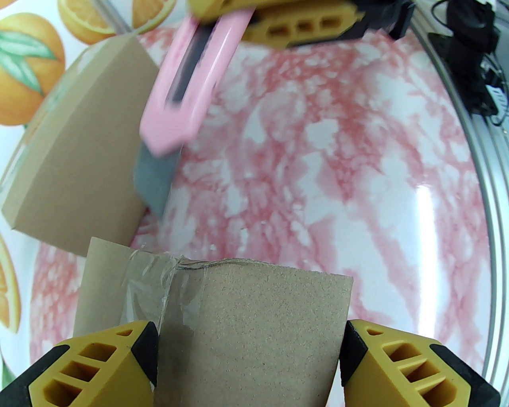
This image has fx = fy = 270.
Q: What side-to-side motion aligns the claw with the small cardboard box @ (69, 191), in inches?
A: About 6.3 in left, I think.
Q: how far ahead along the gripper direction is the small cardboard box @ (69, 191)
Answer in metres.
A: Something like 0.144 m.
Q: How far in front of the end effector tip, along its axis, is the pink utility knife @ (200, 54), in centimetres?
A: Around 4.3 cm to go.
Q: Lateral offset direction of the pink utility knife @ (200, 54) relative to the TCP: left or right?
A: Hmm, left.
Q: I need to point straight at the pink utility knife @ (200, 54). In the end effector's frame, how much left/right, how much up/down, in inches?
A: It's 0.4 in left and 3.7 in up.
